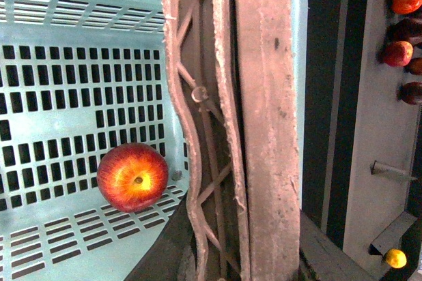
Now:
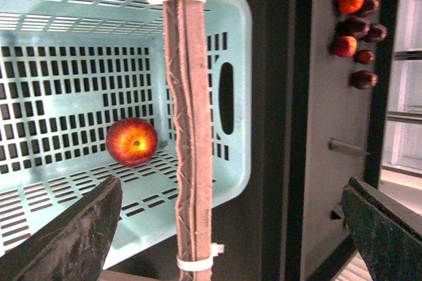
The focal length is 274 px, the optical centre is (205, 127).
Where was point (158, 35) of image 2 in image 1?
hidden
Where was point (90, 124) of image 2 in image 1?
[78, 151]
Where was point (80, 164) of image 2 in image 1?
[61, 206]
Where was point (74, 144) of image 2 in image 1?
[55, 179]
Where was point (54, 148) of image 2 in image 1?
[26, 185]
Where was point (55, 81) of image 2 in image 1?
[28, 93]
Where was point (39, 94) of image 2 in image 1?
[5, 111]
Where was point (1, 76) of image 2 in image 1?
out of view
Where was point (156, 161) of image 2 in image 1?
[166, 202]
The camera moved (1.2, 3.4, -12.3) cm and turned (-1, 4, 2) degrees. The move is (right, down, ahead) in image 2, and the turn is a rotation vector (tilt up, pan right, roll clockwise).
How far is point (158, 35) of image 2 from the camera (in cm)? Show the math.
In image 1: hidden, so can't triangulate
Depth ≈ 45.8 cm
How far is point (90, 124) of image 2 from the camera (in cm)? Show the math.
In image 1: (78, 151)
Lens distortion: small
Corrected for the turn = (78, 151) rotated by (1, -4, -2) degrees = (55, 152)
Disparity in x = 55 - 90 = -35 px
Pixels from centre = 55 - 205 = -150 px
Depth = (focal length × move right - pixels from centre × move ahead) / disparity = (274 × 1.2 - (-150) × (-12.3)) / (-35) = (328.8 - 1845) / (-35) = -1516.2 / (-35) = 43.3 cm
